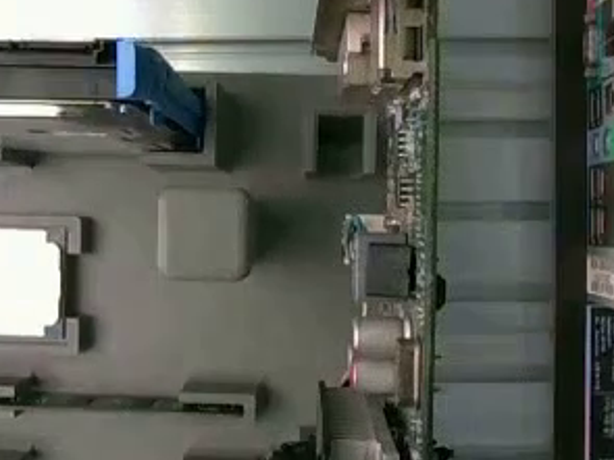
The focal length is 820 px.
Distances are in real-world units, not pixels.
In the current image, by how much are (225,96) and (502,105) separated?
0.13m

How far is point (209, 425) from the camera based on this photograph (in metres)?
0.39

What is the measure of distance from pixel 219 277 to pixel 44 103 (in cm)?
7.4

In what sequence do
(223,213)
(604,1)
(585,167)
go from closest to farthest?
(223,213), (604,1), (585,167)

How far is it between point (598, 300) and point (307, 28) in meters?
0.19

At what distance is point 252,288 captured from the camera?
1.293 ft

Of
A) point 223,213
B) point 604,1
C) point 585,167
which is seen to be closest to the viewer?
point 223,213

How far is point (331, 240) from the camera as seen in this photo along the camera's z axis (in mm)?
393

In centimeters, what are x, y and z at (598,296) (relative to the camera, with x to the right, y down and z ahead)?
(13.0, 3.0, 36.3)

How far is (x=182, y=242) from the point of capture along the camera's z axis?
0.832ft

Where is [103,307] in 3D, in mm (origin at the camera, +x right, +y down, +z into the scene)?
(-98, 37, 395)

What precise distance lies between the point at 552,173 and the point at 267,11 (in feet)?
0.52

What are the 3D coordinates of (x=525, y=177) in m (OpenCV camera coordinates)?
(0.105, -0.025, 0.393)

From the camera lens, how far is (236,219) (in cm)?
25.3

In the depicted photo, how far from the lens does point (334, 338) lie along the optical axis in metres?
0.39

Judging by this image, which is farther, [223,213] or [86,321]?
[86,321]

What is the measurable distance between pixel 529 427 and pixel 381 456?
0.29 metres

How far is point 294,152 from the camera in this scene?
392 millimetres

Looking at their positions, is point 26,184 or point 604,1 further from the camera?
point 26,184

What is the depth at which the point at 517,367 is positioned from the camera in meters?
0.40

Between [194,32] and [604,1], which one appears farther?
[194,32]

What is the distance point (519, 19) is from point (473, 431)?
20.0 centimetres

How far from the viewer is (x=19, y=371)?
0.39 m
